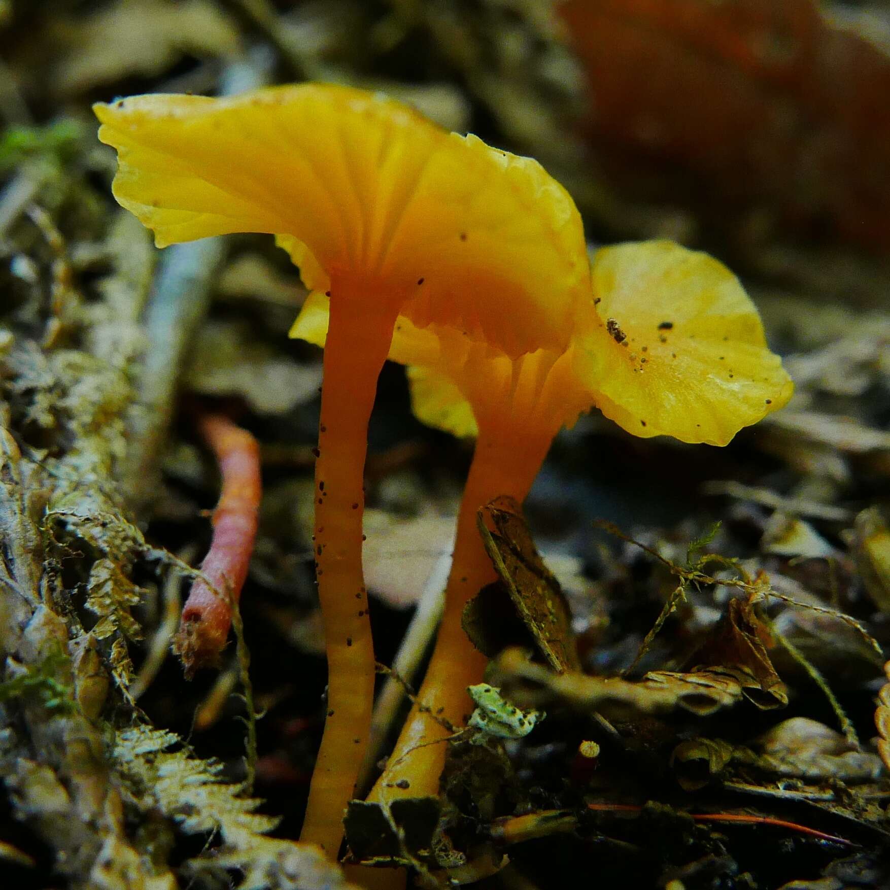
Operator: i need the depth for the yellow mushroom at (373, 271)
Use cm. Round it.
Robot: Its depth is about 5 centimetres.
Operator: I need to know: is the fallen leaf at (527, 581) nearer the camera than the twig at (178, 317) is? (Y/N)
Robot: Y
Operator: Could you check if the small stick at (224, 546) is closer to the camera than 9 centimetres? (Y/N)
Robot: Y
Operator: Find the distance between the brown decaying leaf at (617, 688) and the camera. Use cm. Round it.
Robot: The depth is 5 centimetres.
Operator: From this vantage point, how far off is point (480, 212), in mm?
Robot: 50 millimetres from the camera.
